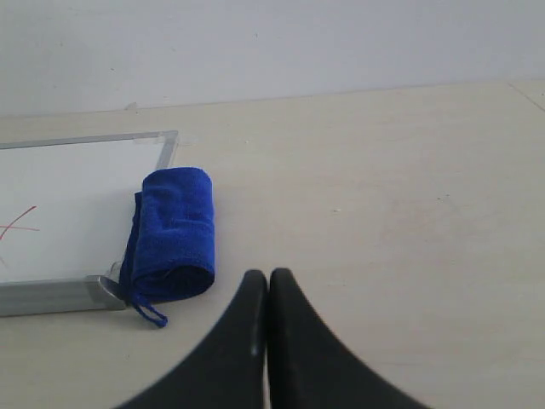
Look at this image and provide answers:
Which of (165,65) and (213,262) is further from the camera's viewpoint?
(165,65)

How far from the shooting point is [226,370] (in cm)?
6.9

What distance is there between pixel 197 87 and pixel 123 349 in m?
0.45

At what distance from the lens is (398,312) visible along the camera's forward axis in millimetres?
325

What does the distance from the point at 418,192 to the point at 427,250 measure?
0.286ft

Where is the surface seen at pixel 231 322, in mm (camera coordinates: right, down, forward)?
(-8, 28, 86)

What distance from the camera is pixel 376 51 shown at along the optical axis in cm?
63.3

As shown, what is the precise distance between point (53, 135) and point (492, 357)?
616 mm

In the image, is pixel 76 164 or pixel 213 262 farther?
pixel 76 164

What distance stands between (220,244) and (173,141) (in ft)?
0.78

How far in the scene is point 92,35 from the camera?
0.61 m

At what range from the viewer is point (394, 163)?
1.628 feet

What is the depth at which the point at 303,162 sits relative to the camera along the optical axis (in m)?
0.51

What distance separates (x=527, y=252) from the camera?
0.36 metres

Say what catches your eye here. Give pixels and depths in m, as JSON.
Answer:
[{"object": "cloth", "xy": [176, 226], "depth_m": 0.375}]

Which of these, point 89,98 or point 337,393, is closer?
point 337,393

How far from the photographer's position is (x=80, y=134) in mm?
628

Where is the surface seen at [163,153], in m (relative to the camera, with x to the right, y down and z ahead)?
(-0.144, -0.045, 0.557)
